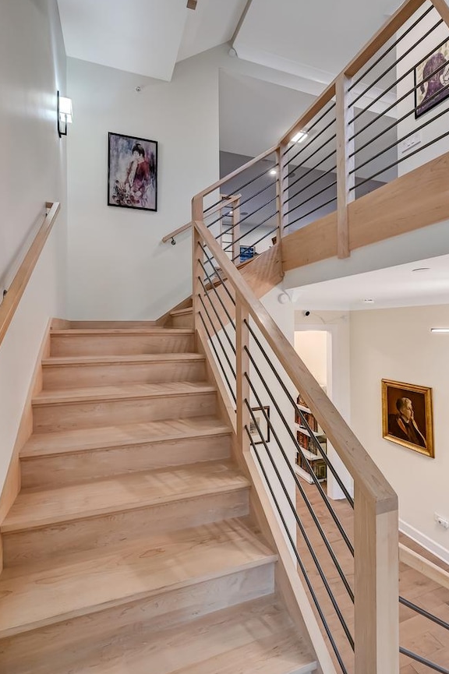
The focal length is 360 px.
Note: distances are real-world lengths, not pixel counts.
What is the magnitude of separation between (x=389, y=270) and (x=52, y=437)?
2.05 m

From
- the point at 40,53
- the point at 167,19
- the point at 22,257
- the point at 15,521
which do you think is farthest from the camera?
the point at 167,19

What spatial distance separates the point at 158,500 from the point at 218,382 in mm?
833

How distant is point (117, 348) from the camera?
2595mm

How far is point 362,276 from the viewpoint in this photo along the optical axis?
2.26 meters

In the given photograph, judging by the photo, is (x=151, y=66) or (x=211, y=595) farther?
(x=151, y=66)

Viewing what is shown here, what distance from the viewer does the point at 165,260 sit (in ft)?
13.4

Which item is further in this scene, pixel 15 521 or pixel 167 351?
pixel 167 351

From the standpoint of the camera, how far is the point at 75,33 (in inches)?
126

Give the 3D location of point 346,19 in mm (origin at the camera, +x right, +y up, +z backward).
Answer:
(1402, 3652, -4000)

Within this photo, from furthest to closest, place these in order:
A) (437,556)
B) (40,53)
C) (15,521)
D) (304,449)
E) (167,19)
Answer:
(304,449), (437,556), (167,19), (40,53), (15,521)

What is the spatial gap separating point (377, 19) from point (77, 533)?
5662mm

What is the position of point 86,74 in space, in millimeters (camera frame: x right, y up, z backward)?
(-1449, 2751, -3590)

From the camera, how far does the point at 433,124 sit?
2.85 m

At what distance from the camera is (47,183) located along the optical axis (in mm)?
2371

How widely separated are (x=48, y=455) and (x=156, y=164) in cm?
345

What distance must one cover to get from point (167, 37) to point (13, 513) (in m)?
4.16

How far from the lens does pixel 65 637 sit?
1207mm

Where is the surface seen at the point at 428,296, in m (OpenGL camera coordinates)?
(2.15, 0.43, -3.82)

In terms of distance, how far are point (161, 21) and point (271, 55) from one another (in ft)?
5.51

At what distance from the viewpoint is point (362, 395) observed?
4.95 m

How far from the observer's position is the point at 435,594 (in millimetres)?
3569

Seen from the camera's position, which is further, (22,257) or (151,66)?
(151,66)
